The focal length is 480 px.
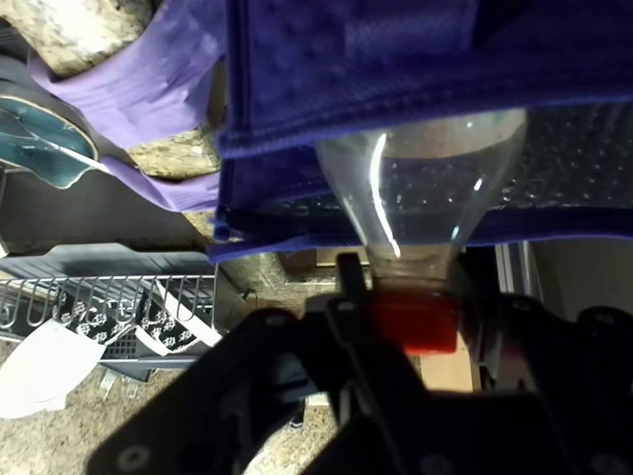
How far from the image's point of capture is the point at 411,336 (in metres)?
0.15

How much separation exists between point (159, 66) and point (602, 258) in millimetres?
799

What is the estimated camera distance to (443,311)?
0.15 meters

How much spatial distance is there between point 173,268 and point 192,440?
2.428ft

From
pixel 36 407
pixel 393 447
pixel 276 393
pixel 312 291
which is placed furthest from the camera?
pixel 312 291

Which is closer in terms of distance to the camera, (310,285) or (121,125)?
(121,125)

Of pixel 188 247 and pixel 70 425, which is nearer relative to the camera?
pixel 188 247

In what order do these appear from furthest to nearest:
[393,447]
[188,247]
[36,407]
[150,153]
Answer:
[36,407] > [188,247] > [150,153] > [393,447]

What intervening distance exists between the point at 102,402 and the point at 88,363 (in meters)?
0.45

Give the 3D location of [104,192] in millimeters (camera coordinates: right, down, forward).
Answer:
(-343, -73, 786)

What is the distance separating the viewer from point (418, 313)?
146mm

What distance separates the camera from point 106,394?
56.07 inches

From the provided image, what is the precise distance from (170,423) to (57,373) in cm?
102.4

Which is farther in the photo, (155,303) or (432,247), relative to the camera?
(155,303)

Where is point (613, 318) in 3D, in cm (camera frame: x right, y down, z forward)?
(7.2, 2.0, 11.7)

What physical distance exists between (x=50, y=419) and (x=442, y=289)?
4.244ft

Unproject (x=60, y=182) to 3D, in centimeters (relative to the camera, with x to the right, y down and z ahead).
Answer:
(-37.0, -8.0, 70.2)

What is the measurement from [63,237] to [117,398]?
2.892ft

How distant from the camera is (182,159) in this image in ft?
1.68

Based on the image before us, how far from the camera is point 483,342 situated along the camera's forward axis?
13.7cm

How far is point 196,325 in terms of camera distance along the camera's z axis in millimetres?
780

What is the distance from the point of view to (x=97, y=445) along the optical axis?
1371 mm

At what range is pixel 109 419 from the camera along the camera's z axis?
1.44m
